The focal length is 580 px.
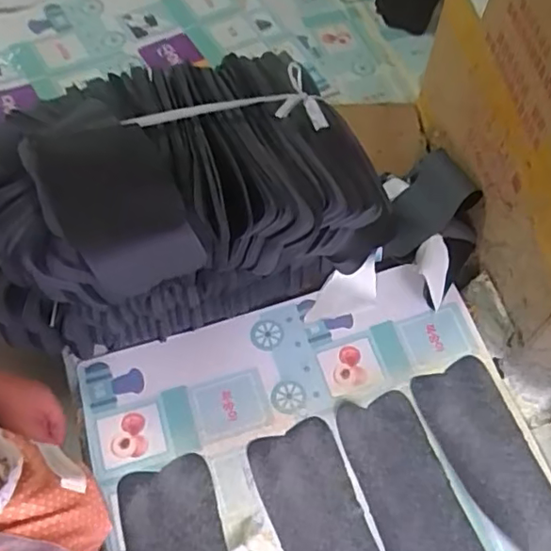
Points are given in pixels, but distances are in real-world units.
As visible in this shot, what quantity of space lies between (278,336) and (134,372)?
176mm

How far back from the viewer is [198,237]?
0.59 m

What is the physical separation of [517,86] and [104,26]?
0.71 m

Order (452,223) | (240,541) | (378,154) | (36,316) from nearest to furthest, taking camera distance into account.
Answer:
1. (240,541)
2. (36,316)
3. (452,223)
4. (378,154)

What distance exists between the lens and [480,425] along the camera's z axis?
62.8 centimetres

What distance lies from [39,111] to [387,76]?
57.3 cm

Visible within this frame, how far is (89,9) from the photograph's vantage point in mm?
1066

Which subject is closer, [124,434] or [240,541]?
[240,541]

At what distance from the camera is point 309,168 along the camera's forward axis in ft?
2.13

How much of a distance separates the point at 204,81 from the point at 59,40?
457 mm

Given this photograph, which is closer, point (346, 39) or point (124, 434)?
point (124, 434)

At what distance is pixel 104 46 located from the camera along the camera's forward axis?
3.361ft

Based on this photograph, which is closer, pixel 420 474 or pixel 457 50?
pixel 420 474

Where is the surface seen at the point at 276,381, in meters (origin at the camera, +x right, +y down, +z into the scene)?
(0.002, 0.127, 0.682)

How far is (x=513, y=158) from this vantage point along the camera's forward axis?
2.089 feet

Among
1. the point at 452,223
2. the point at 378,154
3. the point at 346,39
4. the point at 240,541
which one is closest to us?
the point at 240,541

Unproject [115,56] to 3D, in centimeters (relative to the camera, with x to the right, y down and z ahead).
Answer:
(-25.6, -35.4, 100.6)

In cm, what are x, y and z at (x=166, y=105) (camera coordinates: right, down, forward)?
(-11.4, -18.0, 65.1)

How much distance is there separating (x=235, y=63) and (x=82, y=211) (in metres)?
0.26

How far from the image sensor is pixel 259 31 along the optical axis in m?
1.04

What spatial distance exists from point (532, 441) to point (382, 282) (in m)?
0.26

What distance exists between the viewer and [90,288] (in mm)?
601

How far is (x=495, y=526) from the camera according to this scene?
567 mm
